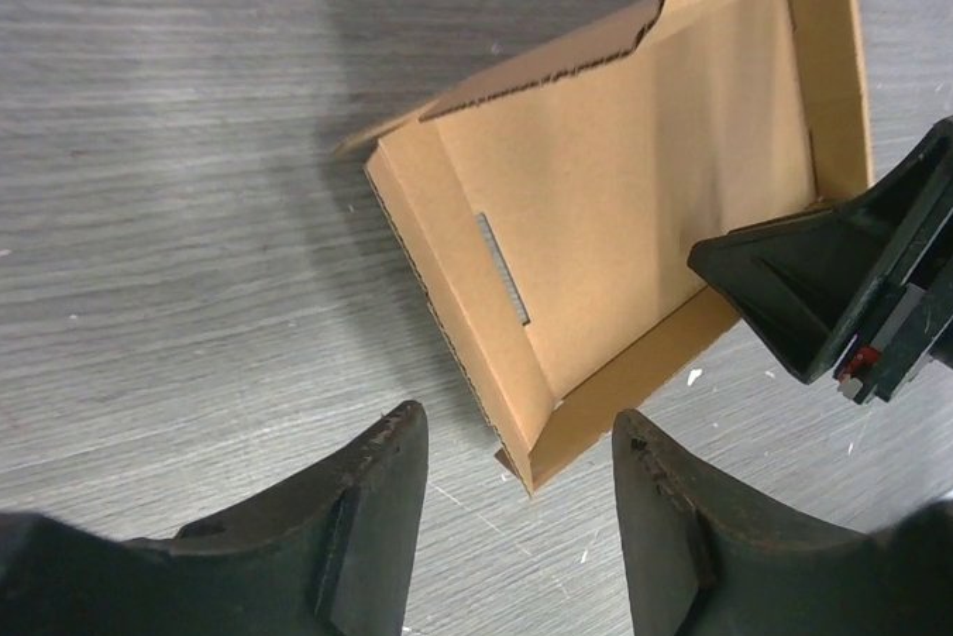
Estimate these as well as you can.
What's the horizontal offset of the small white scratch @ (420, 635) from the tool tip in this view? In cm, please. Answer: The lateral shift required before the jaws line up with the small white scratch @ (420, 635) is 4 centimetres to the left.
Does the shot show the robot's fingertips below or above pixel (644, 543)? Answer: In the shot, the robot's fingertips are above pixel (644, 543).
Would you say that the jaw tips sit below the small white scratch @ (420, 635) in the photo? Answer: No.
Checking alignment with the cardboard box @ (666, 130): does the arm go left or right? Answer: Compared with the jaws, the cardboard box is off to the right.
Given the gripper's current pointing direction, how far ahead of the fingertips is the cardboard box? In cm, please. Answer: Along the tool axis, the cardboard box sits beyond the tool tip by 16 centimetres.
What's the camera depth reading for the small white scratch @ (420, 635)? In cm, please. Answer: The estimated depth of the small white scratch @ (420, 635) from the camera is 26 centimetres.
